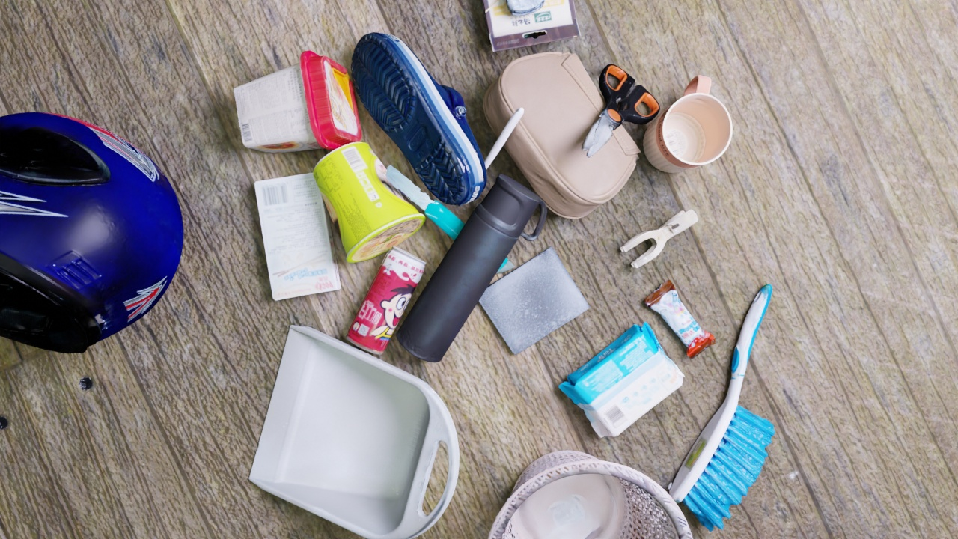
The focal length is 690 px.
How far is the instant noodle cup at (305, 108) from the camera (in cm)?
85.4
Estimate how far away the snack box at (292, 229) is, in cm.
89.4
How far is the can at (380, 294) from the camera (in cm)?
88.3
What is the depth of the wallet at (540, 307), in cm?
90.2
